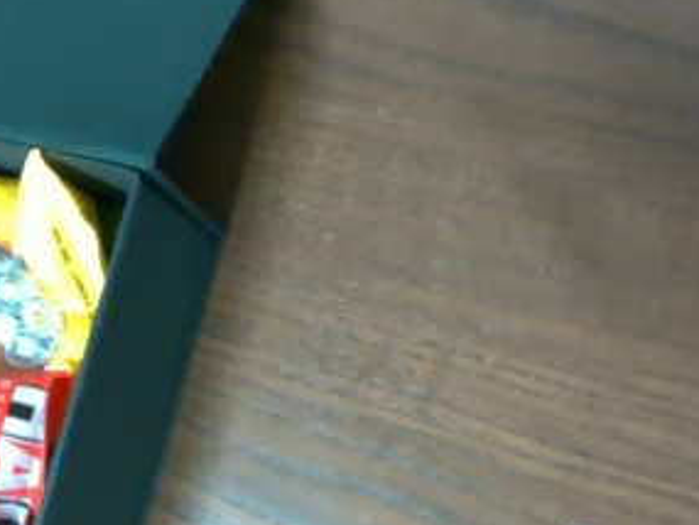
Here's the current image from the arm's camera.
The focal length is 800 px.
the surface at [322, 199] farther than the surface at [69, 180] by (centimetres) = 5.0
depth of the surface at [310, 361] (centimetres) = 29.2
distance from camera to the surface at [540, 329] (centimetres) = 28.5
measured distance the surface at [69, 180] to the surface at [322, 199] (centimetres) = 9.5
